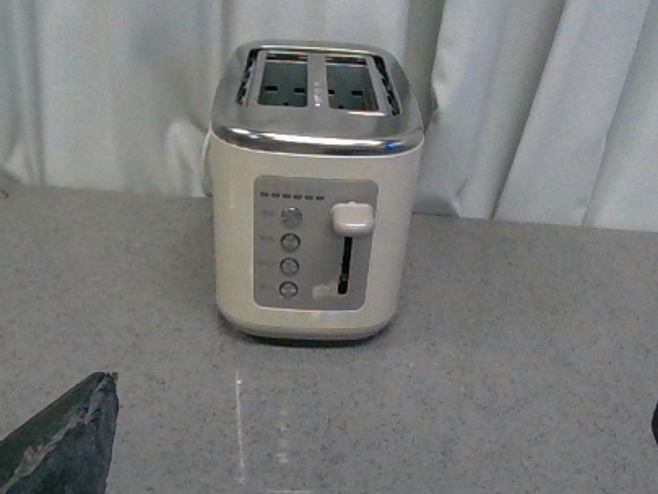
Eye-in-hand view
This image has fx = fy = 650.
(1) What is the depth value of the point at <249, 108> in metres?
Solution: 0.450
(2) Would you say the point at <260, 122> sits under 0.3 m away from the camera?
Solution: No
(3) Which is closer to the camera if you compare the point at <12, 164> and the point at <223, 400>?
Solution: point at <223, 400>
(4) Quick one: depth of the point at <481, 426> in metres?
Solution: 0.459
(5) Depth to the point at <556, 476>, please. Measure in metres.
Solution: 0.424
